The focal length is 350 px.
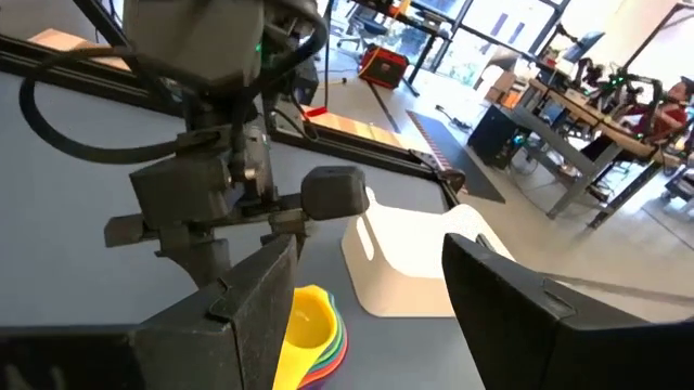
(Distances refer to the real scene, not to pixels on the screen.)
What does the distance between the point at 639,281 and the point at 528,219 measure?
0.891 metres

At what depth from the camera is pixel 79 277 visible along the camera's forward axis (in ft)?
0.963

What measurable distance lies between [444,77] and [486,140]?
64.95 inches

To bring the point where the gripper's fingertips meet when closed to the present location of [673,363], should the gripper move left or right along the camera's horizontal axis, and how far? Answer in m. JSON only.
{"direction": "right", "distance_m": 0.027}

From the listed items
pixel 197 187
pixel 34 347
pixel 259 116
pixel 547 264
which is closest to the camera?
pixel 34 347

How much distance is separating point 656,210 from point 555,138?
2295 millimetres

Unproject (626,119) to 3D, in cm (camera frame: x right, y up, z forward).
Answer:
(238.7, 62.4, 297.3)

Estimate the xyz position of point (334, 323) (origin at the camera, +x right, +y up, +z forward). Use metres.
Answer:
(-0.008, -0.098, 0.265)

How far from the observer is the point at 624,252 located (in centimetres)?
290.9

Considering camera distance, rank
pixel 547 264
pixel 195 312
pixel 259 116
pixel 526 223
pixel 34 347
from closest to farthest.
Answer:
pixel 34 347
pixel 195 312
pixel 259 116
pixel 547 264
pixel 526 223

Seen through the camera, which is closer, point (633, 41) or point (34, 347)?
point (34, 347)

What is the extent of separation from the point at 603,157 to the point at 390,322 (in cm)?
316.9

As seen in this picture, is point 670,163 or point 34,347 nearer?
point 34,347

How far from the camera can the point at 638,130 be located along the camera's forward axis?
280.1 cm

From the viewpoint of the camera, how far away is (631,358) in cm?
4.5

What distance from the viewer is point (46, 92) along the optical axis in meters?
0.465

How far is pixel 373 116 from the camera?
3.195 metres

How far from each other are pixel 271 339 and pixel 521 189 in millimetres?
3548

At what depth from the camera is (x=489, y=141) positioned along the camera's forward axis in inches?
136.28

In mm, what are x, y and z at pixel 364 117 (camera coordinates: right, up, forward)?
(169, 658, 3084)

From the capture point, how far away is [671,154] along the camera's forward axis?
2747 millimetres

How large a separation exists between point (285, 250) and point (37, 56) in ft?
2.020

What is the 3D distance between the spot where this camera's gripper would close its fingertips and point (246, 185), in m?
0.134

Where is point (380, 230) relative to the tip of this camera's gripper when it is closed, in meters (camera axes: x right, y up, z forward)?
(0.026, -0.021, 0.269)

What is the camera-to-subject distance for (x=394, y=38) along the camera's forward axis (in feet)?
13.537

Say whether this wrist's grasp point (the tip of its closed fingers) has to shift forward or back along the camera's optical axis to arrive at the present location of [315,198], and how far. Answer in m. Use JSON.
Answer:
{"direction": "forward", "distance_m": 0.115}

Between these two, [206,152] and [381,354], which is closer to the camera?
[206,152]
